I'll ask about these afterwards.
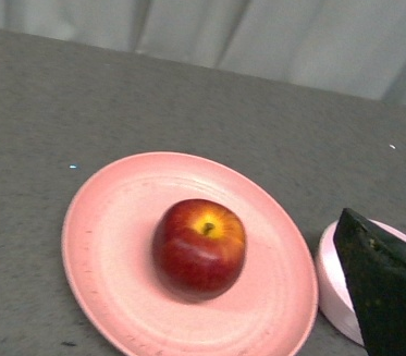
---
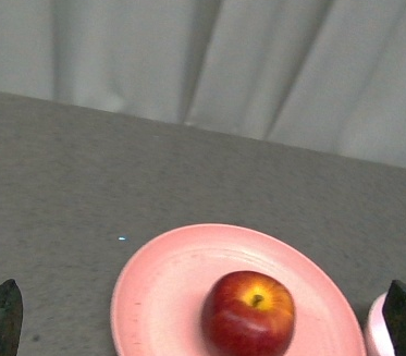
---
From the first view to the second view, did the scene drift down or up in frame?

Down.

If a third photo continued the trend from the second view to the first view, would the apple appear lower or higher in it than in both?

Higher.

